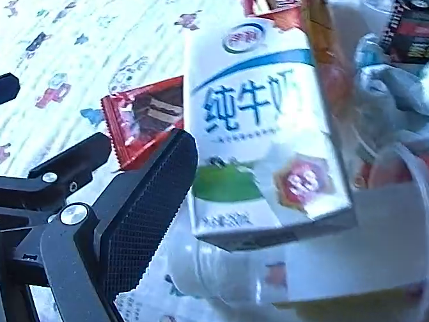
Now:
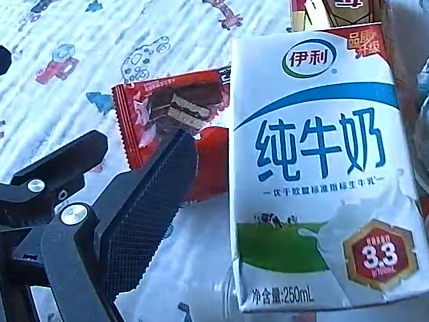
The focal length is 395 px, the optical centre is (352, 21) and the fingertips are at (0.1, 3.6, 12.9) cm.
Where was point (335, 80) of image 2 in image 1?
[264, 52]
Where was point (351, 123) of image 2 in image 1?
[277, 82]
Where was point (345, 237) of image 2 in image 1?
[275, 170]
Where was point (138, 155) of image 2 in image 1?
[125, 152]
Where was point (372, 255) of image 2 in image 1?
[297, 182]
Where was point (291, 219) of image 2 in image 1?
[232, 160]
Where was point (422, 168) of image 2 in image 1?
[363, 132]
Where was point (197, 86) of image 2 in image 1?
[171, 89]
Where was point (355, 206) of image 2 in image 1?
[282, 144]
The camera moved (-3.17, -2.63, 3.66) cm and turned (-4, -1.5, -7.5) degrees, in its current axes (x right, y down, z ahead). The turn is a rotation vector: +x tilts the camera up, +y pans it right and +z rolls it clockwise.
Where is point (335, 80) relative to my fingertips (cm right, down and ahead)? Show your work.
In image 1: (264, 52)
Lens distortion: small
Corrected for the turn = (264, 52) rotated by (4, 1.5, 7.5) degrees = (273, 13)
Shift in y = 13 - 80 = -67 px
Pixels from centre = 13 - 21 = -8 px
Depth = (focal length * move down - pixels from centre * move ahead) / shift = (395 * (-2.63) - (-8) * 3.66) / (-67) = (-1038.85 - (-29.28)) / (-67) = -1009.57 / (-67) = 15.1 cm
Right of the camera = (x - centre x) * depth / focal length = (335 - 352) * 15.1 / 395 = -0.6 cm
Down from the camera = (y - centre y) * depth / focal length = (80 - 21) * 15.1 / 395 = 2.3 cm
Offset = (right, down, depth) - fingertips = (-0.6, 2.3, 15.1) - (0.1, 3.6, 12.9) = (-0.7, -1.3, 2.2) cm
If I closed now, would that point be between the fingertips? no
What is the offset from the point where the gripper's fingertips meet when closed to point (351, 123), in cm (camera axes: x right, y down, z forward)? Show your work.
In image 1: (277, 82)
Lens distortion: small
Corrected for the turn = (277, 82) rotated by (4, 1.5, 7.5) degrees = (283, 44)
Shift in y = 44 - 123 = -79 px
Pixels from centre = 44 - 21 = 23 px
Depth = (focal length * move down - pixels from centre * move ahead) / shift = (395 * (-2.63) - 23 * 3.66) / (-79) = (-1038.85 - 84.18) / (-79) = -1123.03 / (-79) = 14.2 cm
Right of the camera = (x - centre x) * depth / focal length = (351 - 352) * 14.2 / 395 = 0.0 cm
Down from the camera = (y - centre y) * depth / focal length = (123 - 21) * 14.2 / 395 = 3.7 cm
Offset = (right, down, depth) - fingertips = (0.0, 3.7, 14.2) - (0.1, 3.6, 12.9) = (-0.1, 0.1, 1.3) cm
If I closed now, would that point be between the fingertips? maybe
